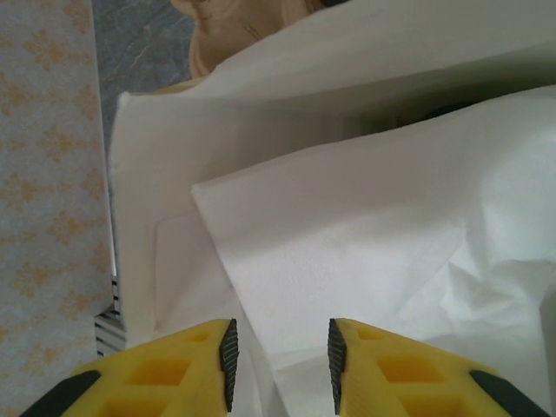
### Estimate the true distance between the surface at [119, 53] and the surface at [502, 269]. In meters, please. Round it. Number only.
0.53

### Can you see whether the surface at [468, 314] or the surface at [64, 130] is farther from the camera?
surface at [64, 130]

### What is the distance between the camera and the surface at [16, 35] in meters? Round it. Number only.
0.49

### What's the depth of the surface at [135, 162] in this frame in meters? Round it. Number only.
0.08

